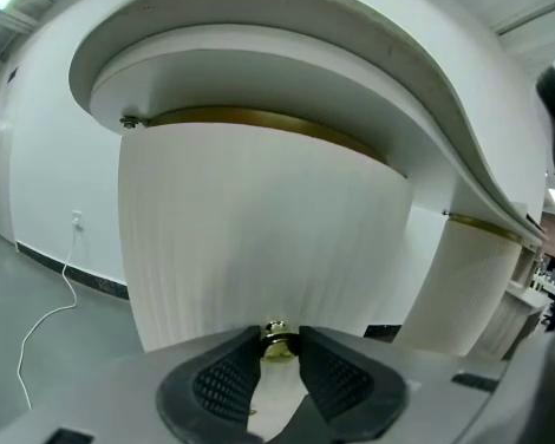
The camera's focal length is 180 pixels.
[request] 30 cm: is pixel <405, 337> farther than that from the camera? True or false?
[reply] True
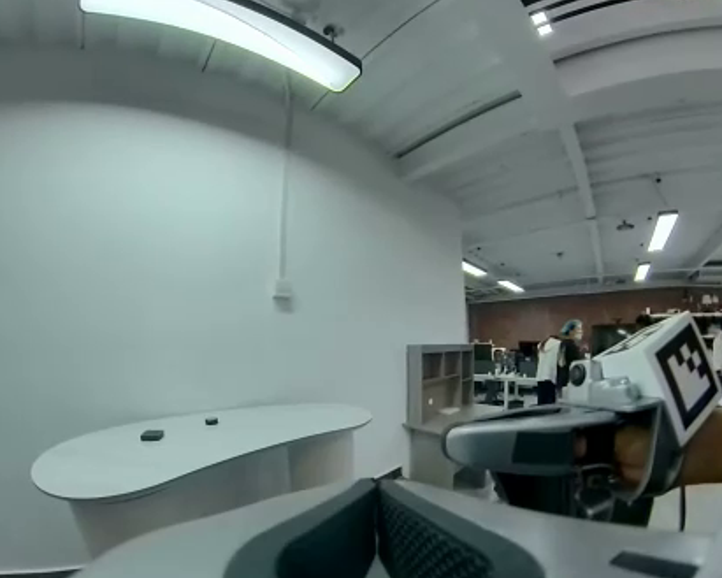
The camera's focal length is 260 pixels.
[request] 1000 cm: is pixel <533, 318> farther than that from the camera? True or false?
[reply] False
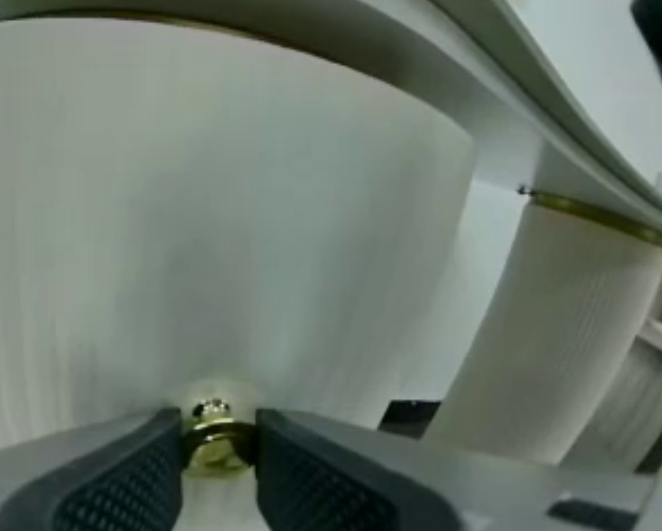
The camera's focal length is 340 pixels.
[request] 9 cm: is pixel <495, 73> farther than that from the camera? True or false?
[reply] True
